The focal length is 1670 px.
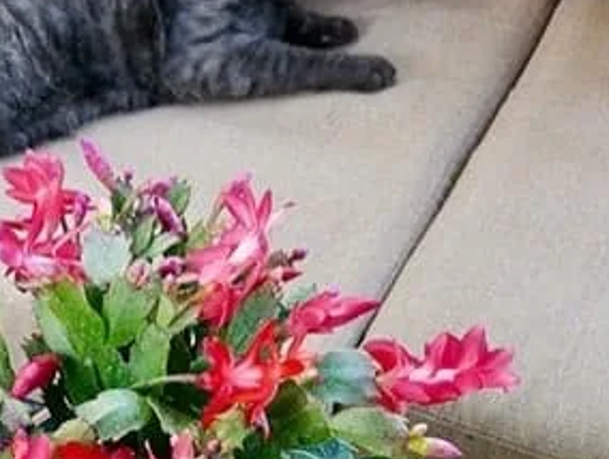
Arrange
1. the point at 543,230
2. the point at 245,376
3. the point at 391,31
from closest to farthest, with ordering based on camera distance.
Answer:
the point at 245,376 < the point at 543,230 < the point at 391,31

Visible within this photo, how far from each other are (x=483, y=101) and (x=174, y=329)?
31.6 inches

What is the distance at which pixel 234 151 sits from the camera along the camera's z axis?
1505mm

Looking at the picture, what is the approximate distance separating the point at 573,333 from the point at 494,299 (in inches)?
2.8

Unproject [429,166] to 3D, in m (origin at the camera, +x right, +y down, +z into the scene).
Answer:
(0.11, -0.06, 1.52)

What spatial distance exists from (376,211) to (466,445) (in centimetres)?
25

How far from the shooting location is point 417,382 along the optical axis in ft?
2.93

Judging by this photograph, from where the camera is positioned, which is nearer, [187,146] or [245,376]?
[245,376]

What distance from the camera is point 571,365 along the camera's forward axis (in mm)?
1300

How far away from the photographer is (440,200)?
4.92 feet

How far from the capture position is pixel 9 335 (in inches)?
53.5

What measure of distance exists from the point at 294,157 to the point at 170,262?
616 mm

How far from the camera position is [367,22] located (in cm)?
170

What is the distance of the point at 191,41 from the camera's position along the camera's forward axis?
1635 millimetres

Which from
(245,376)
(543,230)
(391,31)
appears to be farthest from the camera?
(391,31)

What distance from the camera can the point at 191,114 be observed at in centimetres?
157

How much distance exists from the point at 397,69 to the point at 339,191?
0.70ft

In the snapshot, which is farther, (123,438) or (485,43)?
(485,43)

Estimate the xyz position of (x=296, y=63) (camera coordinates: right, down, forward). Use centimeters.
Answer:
(-1, -16, 159)

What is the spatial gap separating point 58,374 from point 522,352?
0.51 m

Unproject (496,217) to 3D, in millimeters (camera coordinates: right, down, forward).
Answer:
(163, -10, 1442)

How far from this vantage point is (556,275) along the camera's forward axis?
54.4 inches

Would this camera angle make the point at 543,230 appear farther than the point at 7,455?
Yes
